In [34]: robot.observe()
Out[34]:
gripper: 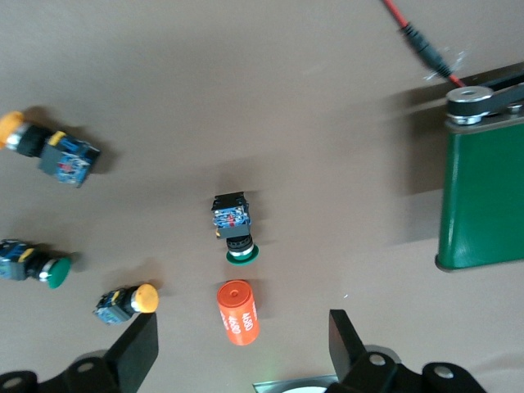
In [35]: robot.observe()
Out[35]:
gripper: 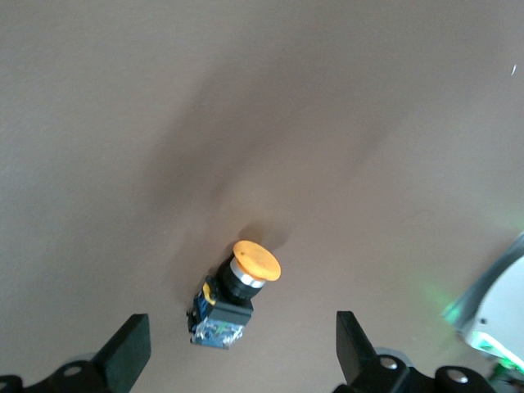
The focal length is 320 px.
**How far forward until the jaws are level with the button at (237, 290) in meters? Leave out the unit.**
0.052

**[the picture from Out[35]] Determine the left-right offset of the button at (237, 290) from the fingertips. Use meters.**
0.008 left

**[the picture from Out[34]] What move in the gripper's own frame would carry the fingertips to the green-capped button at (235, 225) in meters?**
0.021 left, then 0.020 up, then 0.174 forward

